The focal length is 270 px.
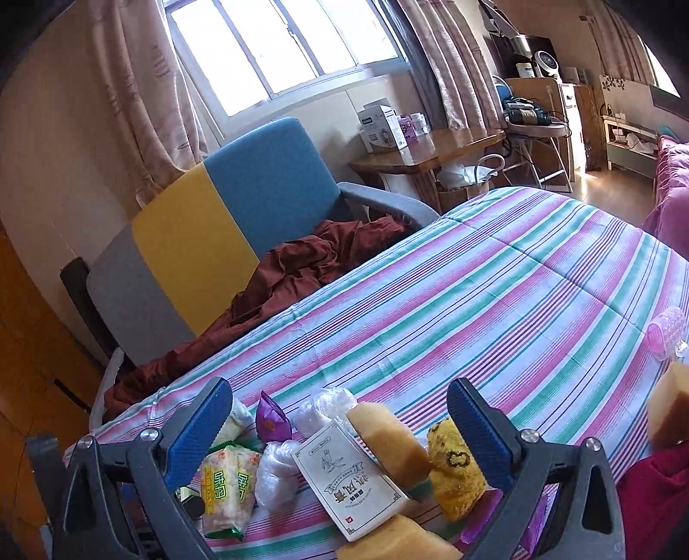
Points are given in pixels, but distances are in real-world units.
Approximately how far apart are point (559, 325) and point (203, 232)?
988 millimetres

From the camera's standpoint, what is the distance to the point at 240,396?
0.347m

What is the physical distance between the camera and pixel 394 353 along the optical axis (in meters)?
0.304

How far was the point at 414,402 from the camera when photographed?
24.6cm

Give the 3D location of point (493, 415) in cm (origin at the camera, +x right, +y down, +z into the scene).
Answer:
(5.5, 4.0, 7.6)

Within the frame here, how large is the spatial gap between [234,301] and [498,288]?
595 millimetres

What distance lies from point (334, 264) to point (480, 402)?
1.833ft

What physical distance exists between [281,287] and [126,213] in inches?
39.11

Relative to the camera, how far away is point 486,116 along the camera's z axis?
3.416ft

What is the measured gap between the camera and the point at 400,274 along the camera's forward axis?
40.6 cm

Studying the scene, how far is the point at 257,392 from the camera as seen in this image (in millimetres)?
342

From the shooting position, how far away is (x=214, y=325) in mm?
598

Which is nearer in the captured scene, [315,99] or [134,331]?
[134,331]

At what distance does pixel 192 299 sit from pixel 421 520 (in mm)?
982

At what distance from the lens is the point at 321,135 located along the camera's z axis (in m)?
1.093

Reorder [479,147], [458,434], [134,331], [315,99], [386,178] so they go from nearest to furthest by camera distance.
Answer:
[458,434] → [479,147] → [134,331] → [315,99] → [386,178]

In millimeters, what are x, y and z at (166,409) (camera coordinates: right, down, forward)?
(-317, 201, 384)

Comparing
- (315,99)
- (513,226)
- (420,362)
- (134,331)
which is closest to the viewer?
(420,362)

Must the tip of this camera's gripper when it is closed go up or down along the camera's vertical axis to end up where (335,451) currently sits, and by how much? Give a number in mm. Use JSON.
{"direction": "down", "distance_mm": 84}

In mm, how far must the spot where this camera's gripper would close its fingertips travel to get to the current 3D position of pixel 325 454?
107

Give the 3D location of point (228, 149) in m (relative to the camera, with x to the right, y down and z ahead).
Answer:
(-0.401, -0.549, 0.788)

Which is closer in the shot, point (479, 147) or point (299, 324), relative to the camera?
point (299, 324)

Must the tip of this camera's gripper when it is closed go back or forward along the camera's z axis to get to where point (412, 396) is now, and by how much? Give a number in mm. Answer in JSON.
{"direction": "forward", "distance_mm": 123}

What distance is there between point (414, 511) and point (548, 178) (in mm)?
1820

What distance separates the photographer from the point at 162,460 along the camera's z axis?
56 mm

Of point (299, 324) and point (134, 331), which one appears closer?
point (299, 324)

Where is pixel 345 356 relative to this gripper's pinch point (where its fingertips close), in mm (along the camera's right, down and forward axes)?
(8, 33, 202)
